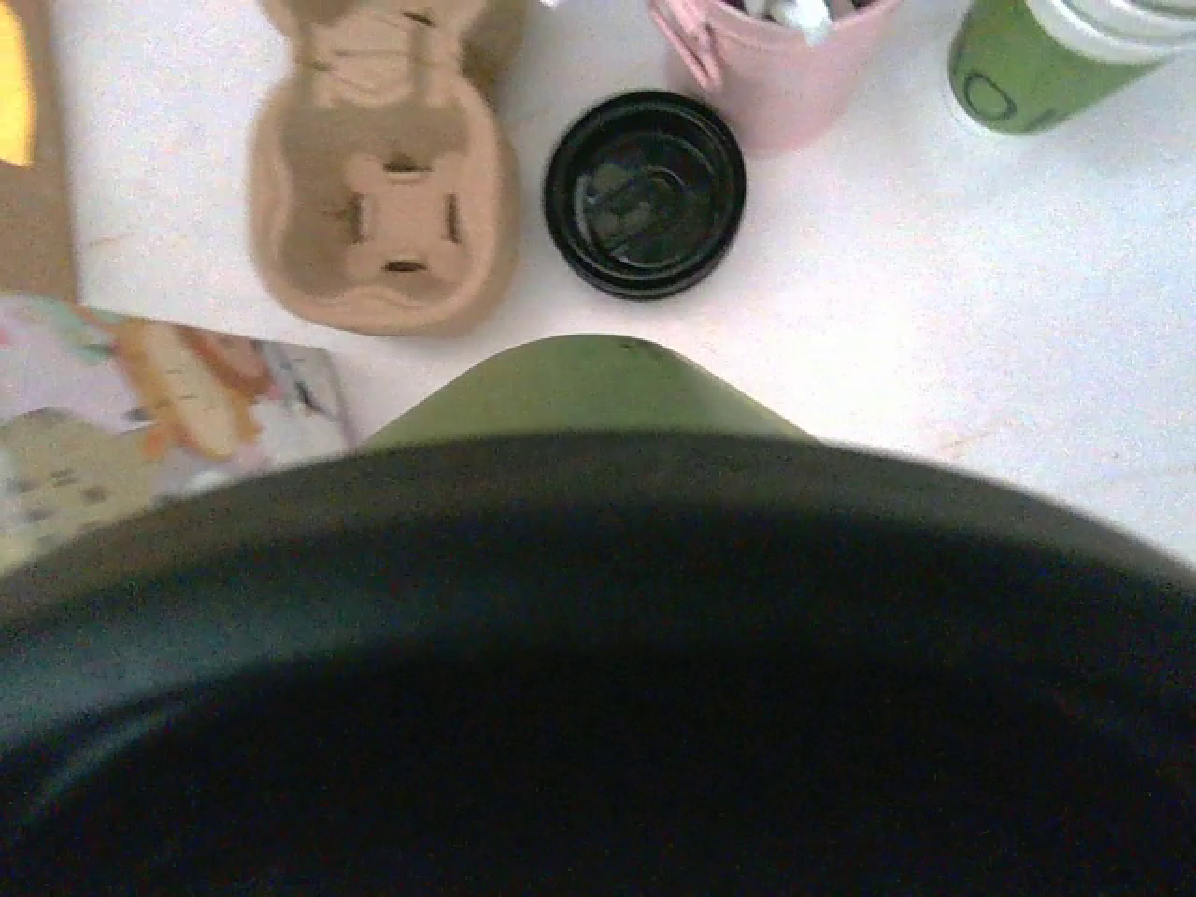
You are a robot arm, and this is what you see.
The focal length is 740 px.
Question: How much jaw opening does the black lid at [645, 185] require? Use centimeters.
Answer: Looks like 8.6 cm.

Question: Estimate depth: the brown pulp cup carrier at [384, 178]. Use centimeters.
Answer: Approximately 33.2 cm.

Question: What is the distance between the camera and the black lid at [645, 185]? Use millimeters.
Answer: It's 338 mm away.

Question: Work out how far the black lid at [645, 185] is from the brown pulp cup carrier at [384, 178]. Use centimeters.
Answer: Close to 11.9 cm.

